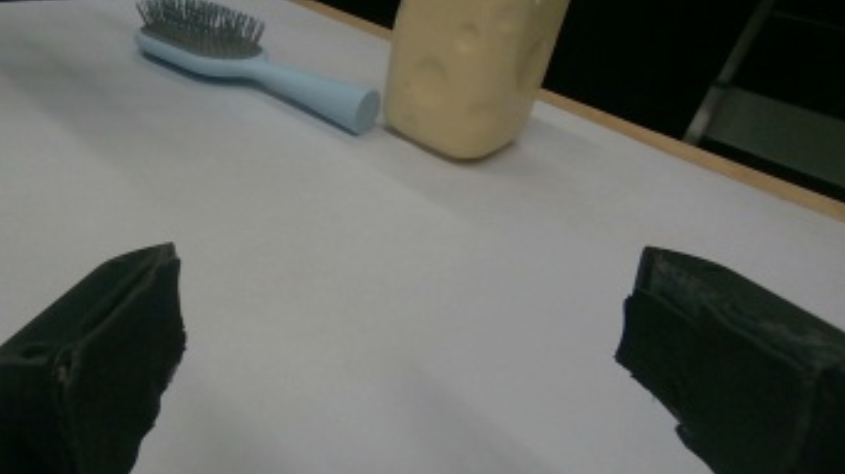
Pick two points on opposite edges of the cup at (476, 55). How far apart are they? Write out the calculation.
Real span ≈ 9.9 cm
Endpoints: (394, 35), (545, 73)
Span in pixels = sqrt((545 - 394)^2 + (73 - 35)^2) = 156 px
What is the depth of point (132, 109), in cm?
35.2
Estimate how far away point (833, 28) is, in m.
1.294
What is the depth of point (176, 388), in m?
0.185
